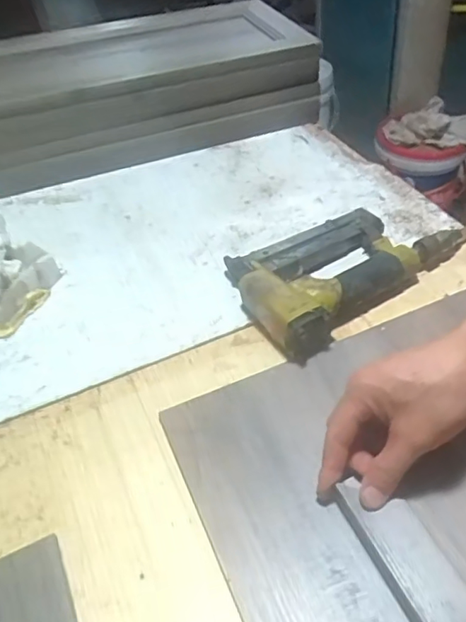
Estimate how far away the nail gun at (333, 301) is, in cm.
56.8
